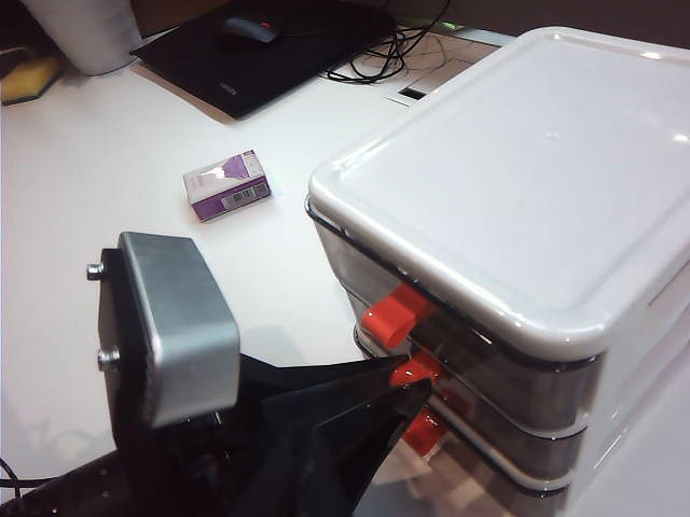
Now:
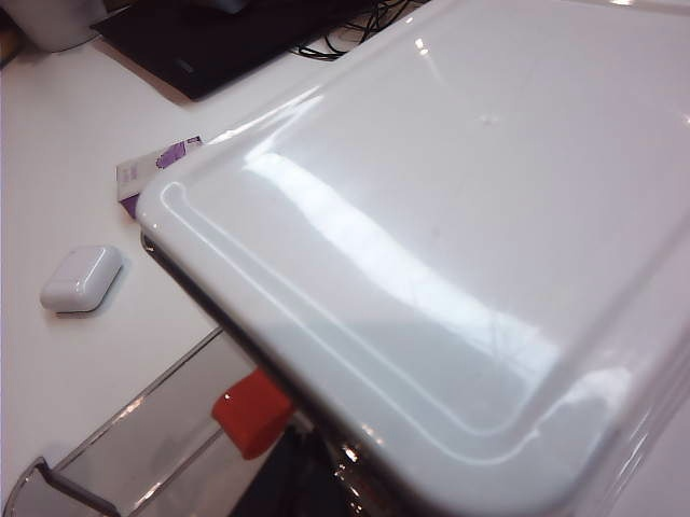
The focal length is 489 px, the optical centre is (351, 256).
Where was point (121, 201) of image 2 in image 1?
[192, 205]
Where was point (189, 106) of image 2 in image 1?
[232, 123]
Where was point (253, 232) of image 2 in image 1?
[392, 199]
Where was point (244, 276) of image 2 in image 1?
[394, 224]
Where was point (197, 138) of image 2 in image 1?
[252, 151]
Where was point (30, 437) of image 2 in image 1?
hidden
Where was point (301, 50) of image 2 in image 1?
[329, 74]
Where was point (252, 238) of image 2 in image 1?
[393, 203]
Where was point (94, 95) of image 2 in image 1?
[142, 114]
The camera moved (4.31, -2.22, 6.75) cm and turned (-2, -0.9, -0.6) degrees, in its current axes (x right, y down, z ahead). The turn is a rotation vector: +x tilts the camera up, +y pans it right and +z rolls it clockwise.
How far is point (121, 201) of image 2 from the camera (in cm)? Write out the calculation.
Match in image 1: (192, 205)
Lens distortion: small
With the camera's turn undone = (192, 205) rotated by (2, 0.9, 0.6) degrees = (200, 186)
Shift in x = 200 - 121 = 79 px
Pixels from centre = 200 - 351 = -151 px
Depth = (focal length * move right - pixels from centre * move ahead) / shift = (489 * 4.31 - (-151) * 6.75) / 79 = (2107.59 - (-1019.25)) / 79 = 3126.84 / 79 = 39.6 cm
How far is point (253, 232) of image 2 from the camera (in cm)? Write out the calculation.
Match in image 1: (392, 199)
Lens distortion: small
With the camera's turn undone = (392, 199) rotated by (2, 0.9, 0.6) degrees = (401, 182)
Shift in x = 401 - 253 = 148 px
Pixels from centre = 401 - 351 = 50 px
Depth = (focal length * move right - pixels from centre * move ahead) / shift = (489 * 4.31 - 50 * 6.75) / 148 = (2107.59 - 337.5) / 148 = 1770.09 / 148 = 12.0 cm
